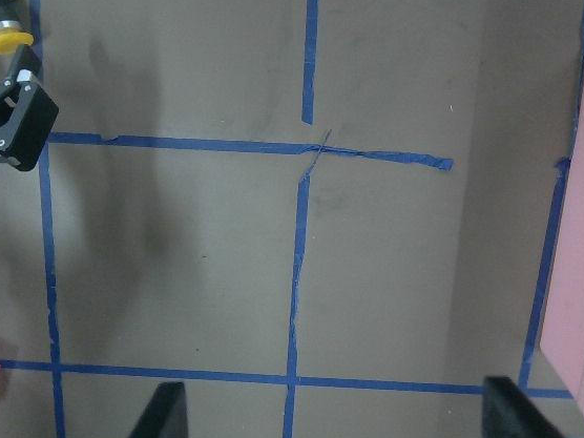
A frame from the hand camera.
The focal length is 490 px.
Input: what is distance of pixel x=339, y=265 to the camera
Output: 47.2 centimetres.
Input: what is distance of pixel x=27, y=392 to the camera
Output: 51.3 centimetres.
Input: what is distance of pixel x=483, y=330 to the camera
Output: 48.4 centimetres.
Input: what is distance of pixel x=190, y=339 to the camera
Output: 49.4 centimetres.
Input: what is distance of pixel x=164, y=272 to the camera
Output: 47.8 centimetres.
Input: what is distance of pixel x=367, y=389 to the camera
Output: 50.3 centimetres.
